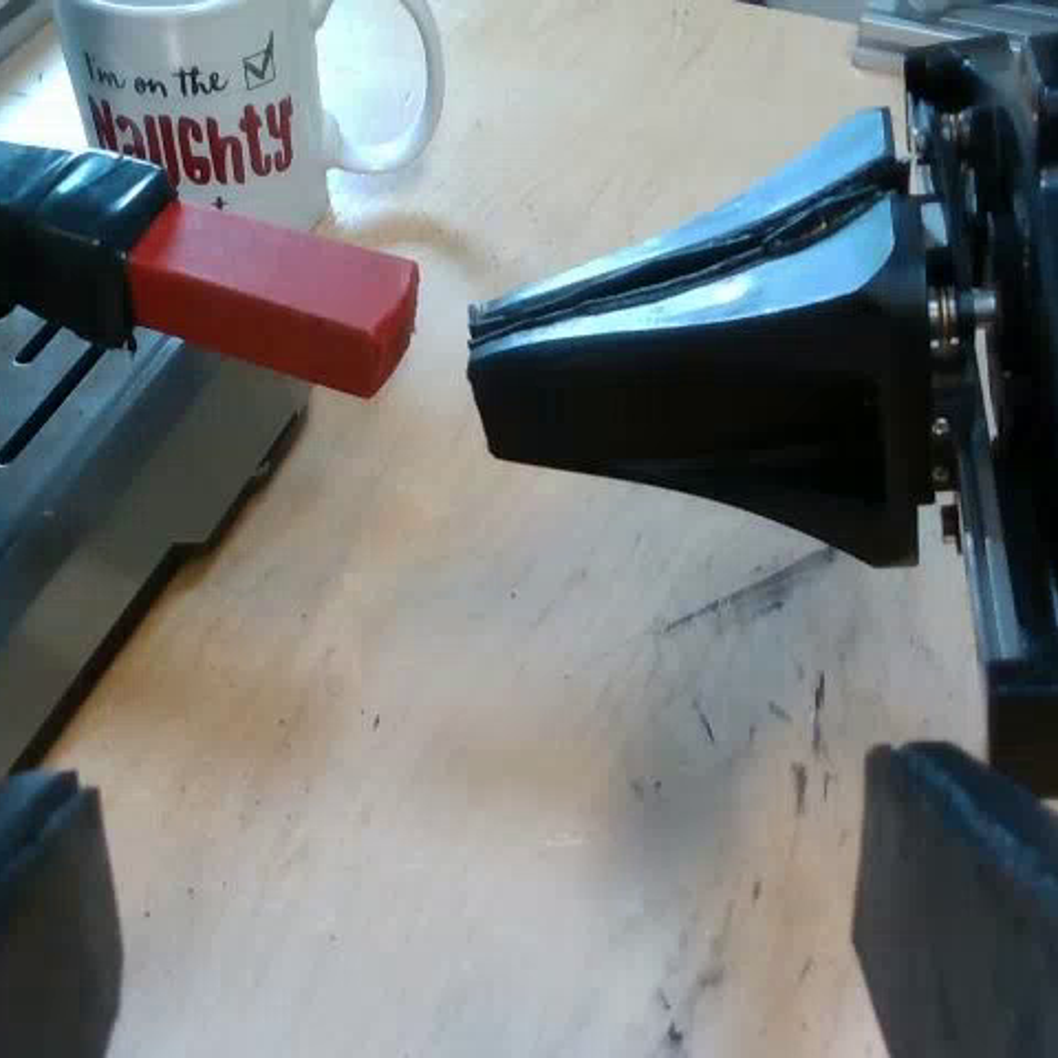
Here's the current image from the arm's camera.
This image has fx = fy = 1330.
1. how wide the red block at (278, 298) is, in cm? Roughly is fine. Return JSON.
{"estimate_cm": 2}
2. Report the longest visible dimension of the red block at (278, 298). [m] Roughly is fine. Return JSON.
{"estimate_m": 0.05}
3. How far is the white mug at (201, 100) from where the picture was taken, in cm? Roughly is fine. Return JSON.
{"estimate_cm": 42}
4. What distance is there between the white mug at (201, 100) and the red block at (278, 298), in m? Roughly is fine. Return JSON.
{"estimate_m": 0.23}
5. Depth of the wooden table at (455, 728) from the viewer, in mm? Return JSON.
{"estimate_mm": 345}
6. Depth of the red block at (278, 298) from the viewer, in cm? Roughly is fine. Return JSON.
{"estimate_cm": 22}
